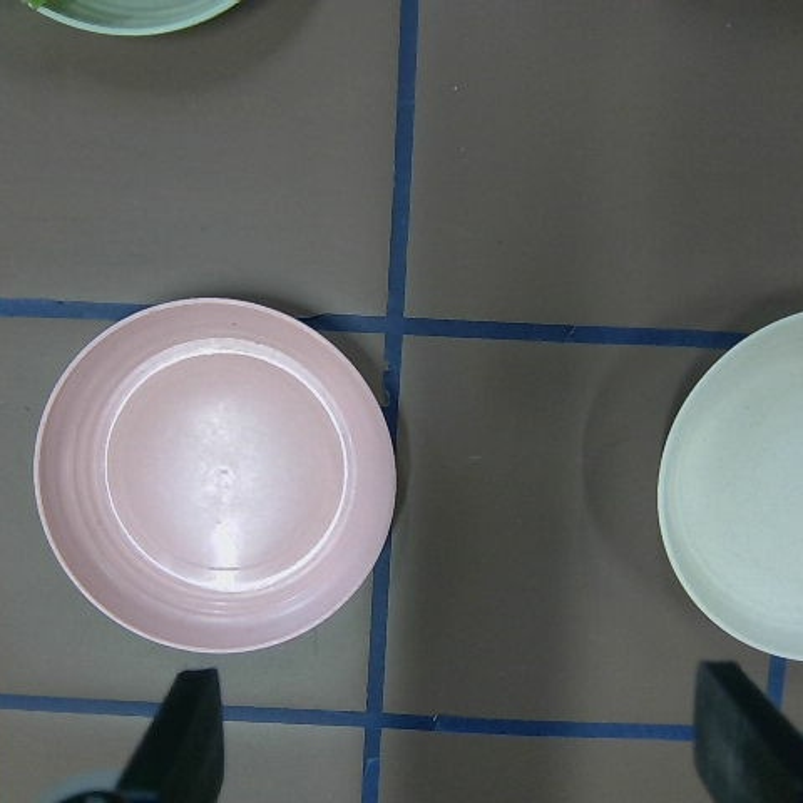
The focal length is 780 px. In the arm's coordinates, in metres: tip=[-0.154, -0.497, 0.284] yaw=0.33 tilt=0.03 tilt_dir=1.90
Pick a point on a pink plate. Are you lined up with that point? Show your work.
Pink plate: at (216, 475)
Spot straight below the gripper: (417, 461)
Error right in the image ~ -0.120 m
Error up in the image ~ -0.005 m
Image right, in the arm's axes = (cos(yaw), sin(yaw)) = (cos(0.33), sin(0.33)) = (0.946, 0.324)
Image up, in the arm's axes = (-sin(yaw), cos(yaw)) = (-0.324, 0.946)
Move = error right * image right + error up * image up = -0.120 * (0.946, 0.324) + (-0.005) * (-0.324, 0.946) = (-0.112, -0.044) m
Target = tip + move = (-0.154, -0.497) + (-0.112, -0.044) = (-0.266, -0.541) m
Distance to move = sqrt((-0.112)**2 + (-0.044)**2) = 0.120 m
Lined up (within 0.02 m)? 0.120 >= 0.02, so no
